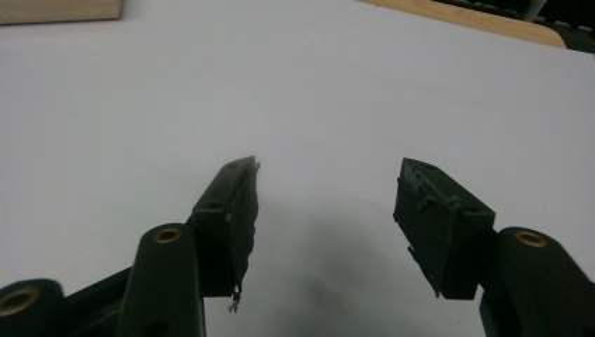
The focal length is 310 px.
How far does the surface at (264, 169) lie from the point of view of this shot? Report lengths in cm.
17.3
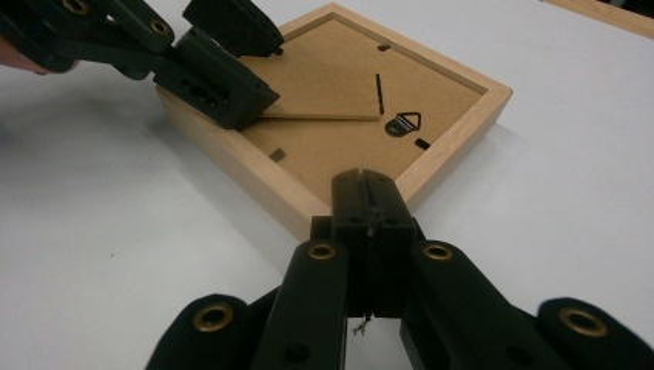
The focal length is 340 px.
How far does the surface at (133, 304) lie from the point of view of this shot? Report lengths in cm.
12.3
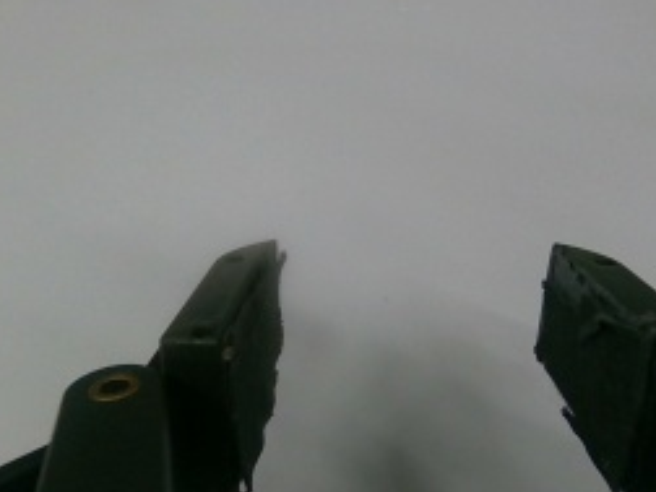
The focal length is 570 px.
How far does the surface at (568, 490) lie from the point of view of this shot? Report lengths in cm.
12.7
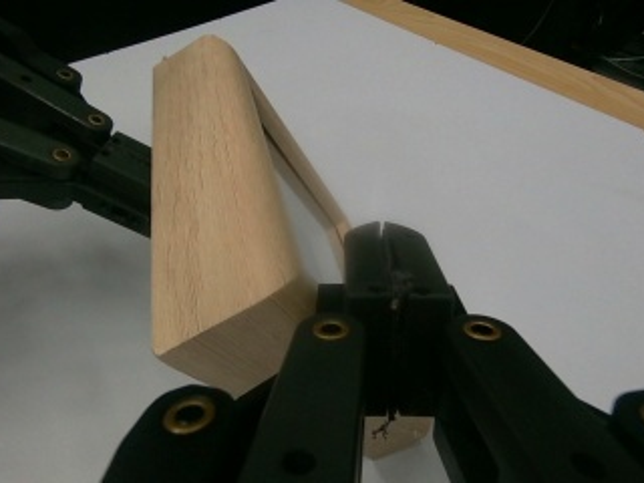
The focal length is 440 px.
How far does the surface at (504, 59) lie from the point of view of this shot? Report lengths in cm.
43.2
